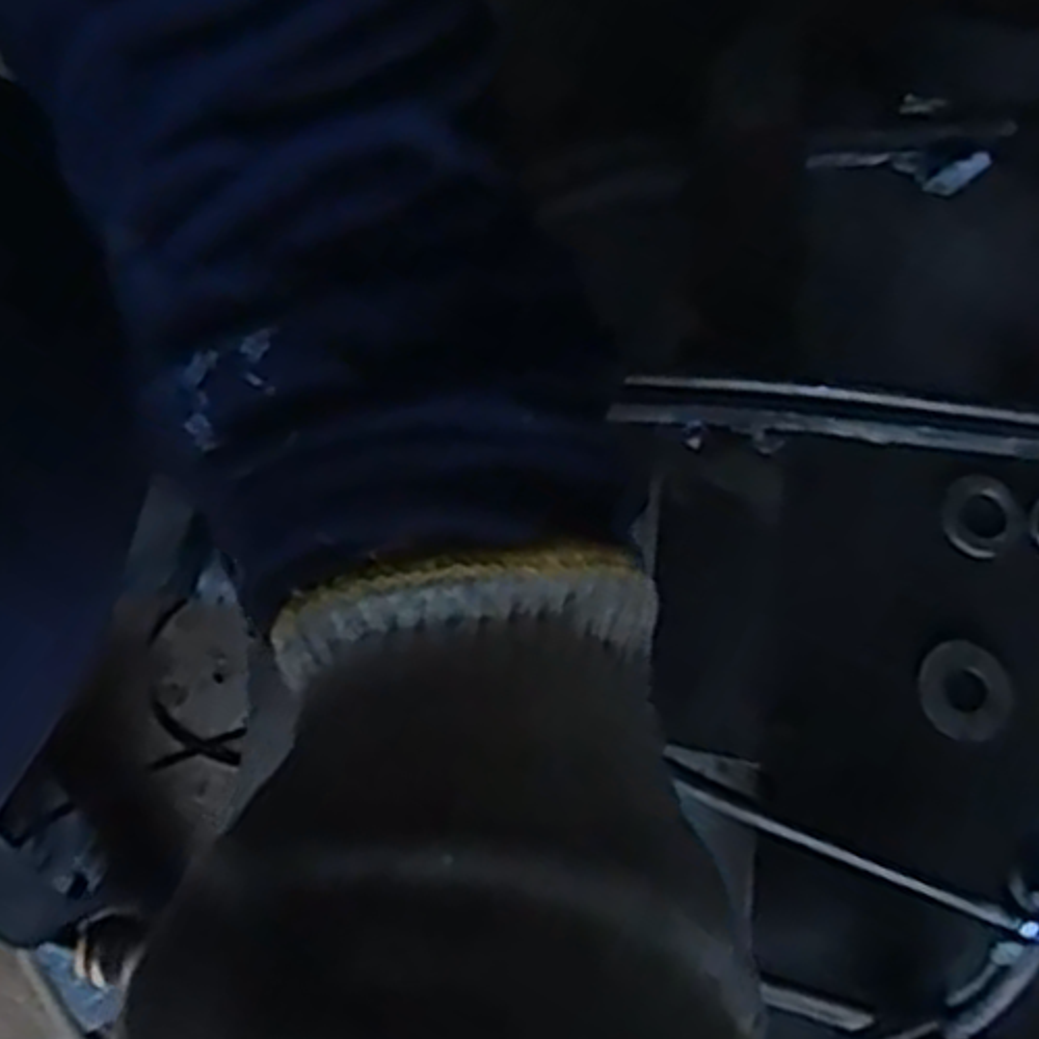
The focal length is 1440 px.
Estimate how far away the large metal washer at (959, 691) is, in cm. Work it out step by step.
Edge pixels: (965, 640), (965, 743)
Physical size ≈ 2.9 cm
Size in pixels = 743 - 640 = 103 px
Depth = focal length · physical size / size in pixels = 1440 · 2.9 / 103 = 40.5 cm
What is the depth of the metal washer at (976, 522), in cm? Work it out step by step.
Edge pixels: (981, 473), (981, 560)
Physical size ≈ 2.5 cm
Size in pixels = 560 - 473 = 87 px
Depth = focal length · physical size / size in pixels = 1440 · 2.5 / 87 = 41.4 cm
